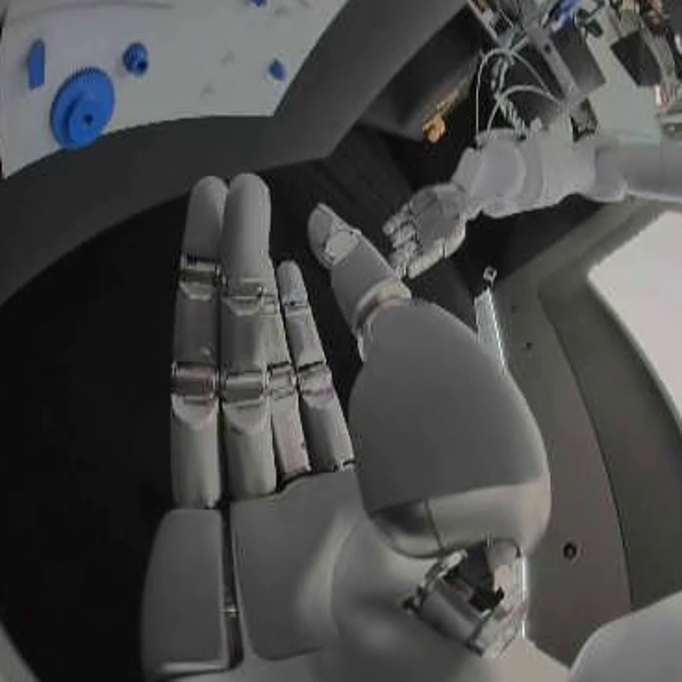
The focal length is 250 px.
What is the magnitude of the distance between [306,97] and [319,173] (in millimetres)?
962

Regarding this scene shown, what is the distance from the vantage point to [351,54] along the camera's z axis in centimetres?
34.0

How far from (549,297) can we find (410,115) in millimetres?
1979

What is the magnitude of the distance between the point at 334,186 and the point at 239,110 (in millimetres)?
1149

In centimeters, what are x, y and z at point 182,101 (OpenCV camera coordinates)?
(-17.4, -20.2, 18.8)

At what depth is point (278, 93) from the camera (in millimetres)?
303

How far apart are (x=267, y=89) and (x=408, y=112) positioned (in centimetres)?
125.9

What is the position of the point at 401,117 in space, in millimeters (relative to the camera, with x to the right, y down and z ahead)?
(331, -1013, 1164)

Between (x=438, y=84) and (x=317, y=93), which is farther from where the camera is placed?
(x=438, y=84)

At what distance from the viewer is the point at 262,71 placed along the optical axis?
0.788 ft

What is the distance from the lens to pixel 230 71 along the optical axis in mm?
204

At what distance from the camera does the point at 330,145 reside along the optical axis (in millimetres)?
669

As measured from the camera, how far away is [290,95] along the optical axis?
0.336m

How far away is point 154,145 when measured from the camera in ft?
0.680

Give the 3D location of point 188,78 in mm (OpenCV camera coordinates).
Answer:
(-160, -209, 170)

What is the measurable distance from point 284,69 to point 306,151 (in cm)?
32.4

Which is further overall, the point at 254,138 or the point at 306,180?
the point at 306,180

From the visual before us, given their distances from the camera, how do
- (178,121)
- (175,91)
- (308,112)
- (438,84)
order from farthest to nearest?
(438,84) → (308,112) → (178,121) → (175,91)

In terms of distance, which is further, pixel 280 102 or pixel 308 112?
pixel 308 112

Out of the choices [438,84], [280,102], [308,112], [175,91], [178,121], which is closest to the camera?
[175,91]

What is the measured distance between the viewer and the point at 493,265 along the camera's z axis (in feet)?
8.718

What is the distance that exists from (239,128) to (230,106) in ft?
0.210

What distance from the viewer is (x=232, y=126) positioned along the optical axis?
298 mm
